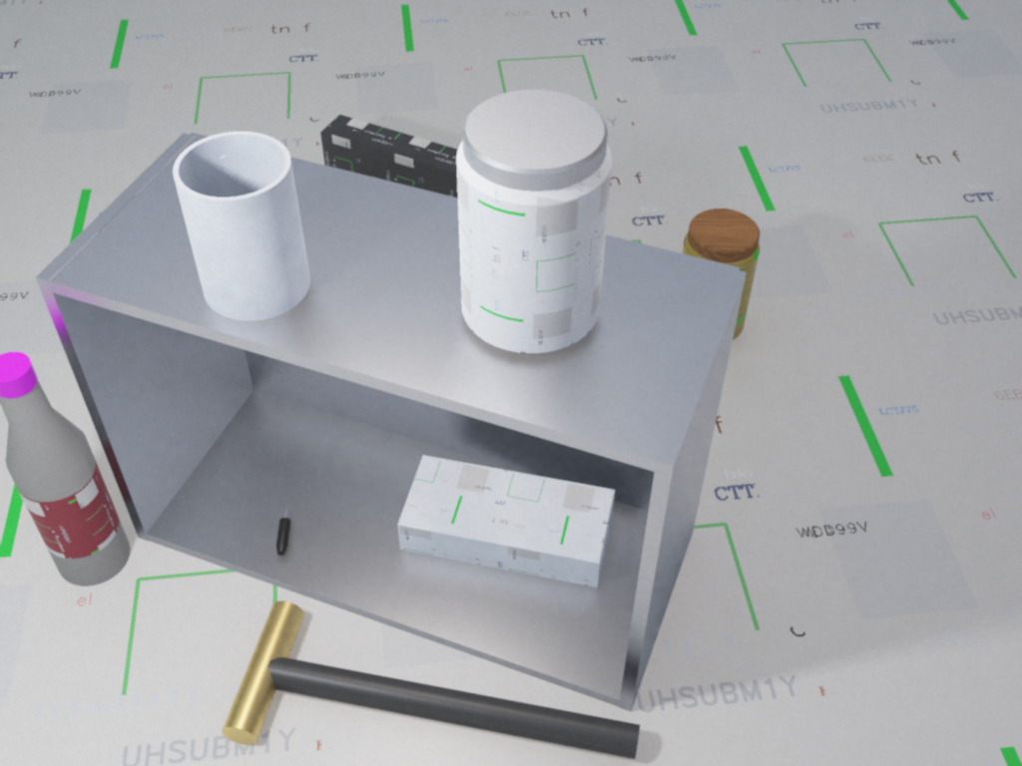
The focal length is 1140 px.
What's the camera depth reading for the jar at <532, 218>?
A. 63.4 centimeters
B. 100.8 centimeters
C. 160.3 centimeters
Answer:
A
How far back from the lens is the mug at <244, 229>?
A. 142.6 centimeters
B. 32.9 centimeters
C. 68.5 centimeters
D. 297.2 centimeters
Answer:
C
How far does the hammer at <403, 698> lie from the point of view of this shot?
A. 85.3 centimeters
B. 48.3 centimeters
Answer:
A
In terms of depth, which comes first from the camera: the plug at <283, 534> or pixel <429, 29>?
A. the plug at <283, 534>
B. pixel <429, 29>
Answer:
A
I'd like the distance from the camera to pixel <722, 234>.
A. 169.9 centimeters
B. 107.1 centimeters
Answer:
B
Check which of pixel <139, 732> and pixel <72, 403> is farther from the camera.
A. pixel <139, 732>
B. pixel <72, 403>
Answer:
B
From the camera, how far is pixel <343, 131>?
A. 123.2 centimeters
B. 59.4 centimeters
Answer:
A
